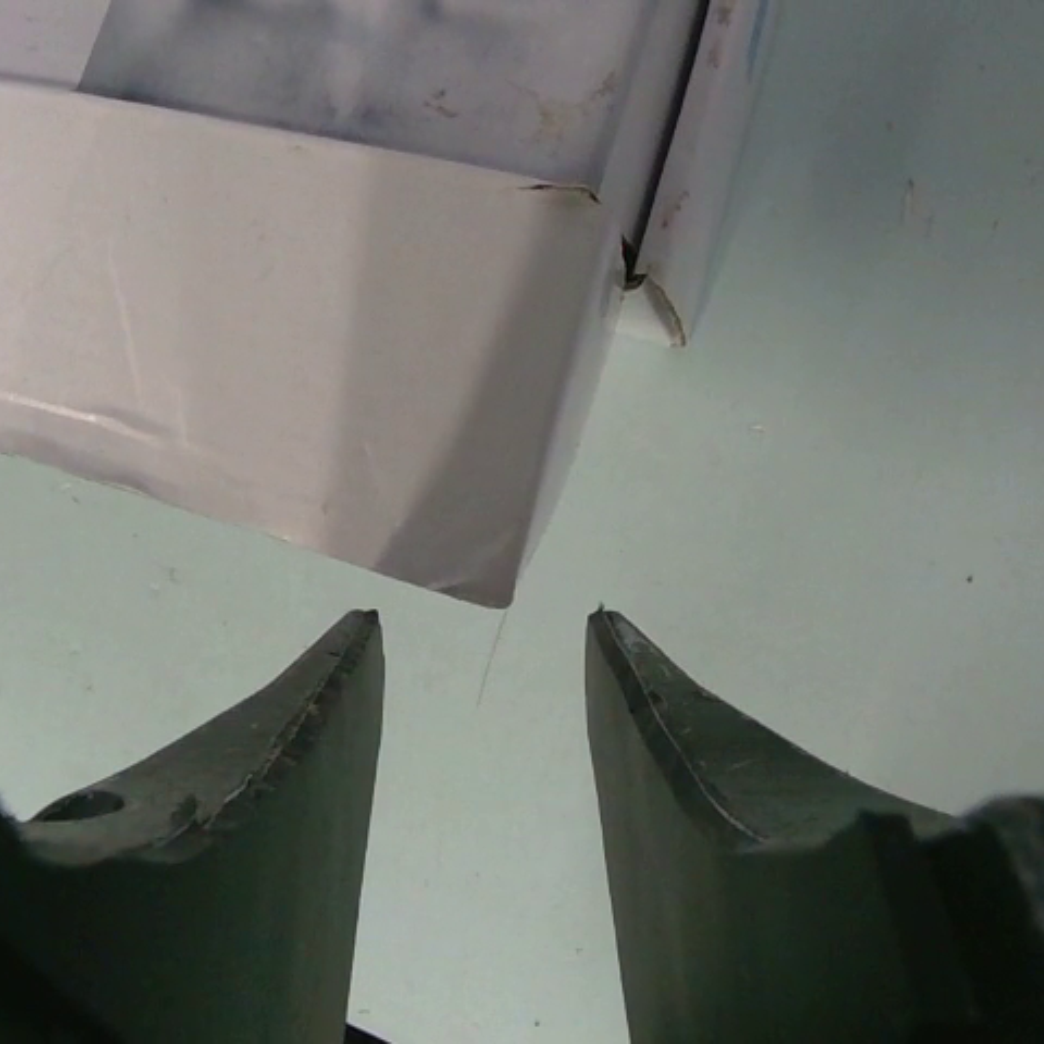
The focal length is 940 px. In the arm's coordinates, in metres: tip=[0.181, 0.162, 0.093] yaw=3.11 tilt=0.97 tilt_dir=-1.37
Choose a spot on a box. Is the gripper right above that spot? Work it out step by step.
Box: at (231, 281)
Spot straight below the gripper: (590, 611)
Error right in the image ≈ -0.032 m
Error up in the image ≈ 0.053 m
Image right, in the arm's axes = (cos(yaw), sin(yaw)) = (cos(3.11), sin(3.11)) = (-1.000, 0.032)
Image up, in the arm's axes = (-sin(yaw), cos(yaw)) = (-0.032, -1.000)
Move = error right · image right + error up · image up = -0.032 · (-1.000, 0.032) + 0.053 · (-0.032, -1.000) = (0.030, -0.054) m
New position = tip + move = (0.181, 0.162) + (0.030, -0.054) = (0.211, 0.108) m
Length of the move = √(0.030² + (-0.054)²) = 0.062 m
Lined up (within 0.02 m)? 0.062 ≥ 0.02, so no
